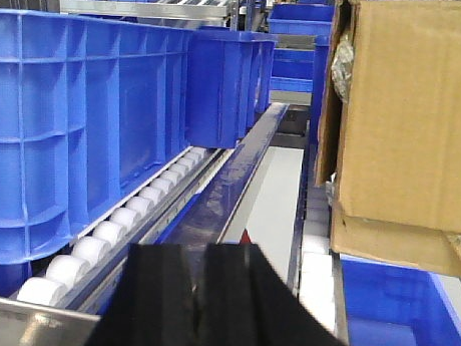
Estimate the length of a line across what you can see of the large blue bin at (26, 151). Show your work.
Actual size: about 17.9 cm
Edge pixels: (23, 261), (31, 11)
Size in pixels = sqrt((31 - 23)^2 + (261 - 11)^2) = 250 px
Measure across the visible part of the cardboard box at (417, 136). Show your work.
Actual size: about 21.3 cm
Edge pixels: (412, 265), (424, 1)
Size in pixels = sqrt((424 - 412)^2 + (265 - 1)^2) = 264 px
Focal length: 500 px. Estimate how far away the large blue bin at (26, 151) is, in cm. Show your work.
Depth = focal length * actual size / size in pixels = 500 * 17.9 / 250 = 35.8 cm
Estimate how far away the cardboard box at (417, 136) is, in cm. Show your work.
Depth = focal length * actual size / size in pixels = 500 * 21.3 / 264 = 40.3 cm
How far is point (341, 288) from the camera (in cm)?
39.0
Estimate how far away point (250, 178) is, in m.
0.568
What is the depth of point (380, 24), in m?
0.389
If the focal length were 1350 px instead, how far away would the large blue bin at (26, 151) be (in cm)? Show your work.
Depth = focal length * actual size / size in pixels = 1350 * 17.9 / 250 = 96.7 cm
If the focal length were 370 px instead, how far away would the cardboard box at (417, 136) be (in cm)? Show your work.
Depth = focal length * actual size / size in pixels = 370 * 21.3 / 264 = 29.9 cm
